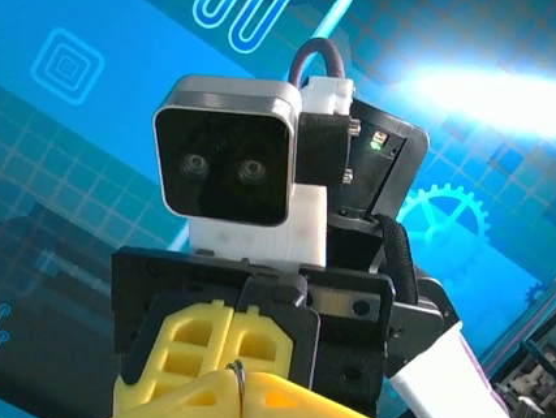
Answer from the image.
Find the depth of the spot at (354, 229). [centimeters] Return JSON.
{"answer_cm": 26.4}
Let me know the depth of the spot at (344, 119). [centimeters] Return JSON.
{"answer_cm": 15.7}
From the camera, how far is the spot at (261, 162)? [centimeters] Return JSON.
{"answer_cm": 15.3}
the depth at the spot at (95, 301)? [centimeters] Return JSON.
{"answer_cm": 70.8}
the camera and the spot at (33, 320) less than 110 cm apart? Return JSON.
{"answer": true}
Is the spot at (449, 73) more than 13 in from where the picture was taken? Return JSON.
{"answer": true}
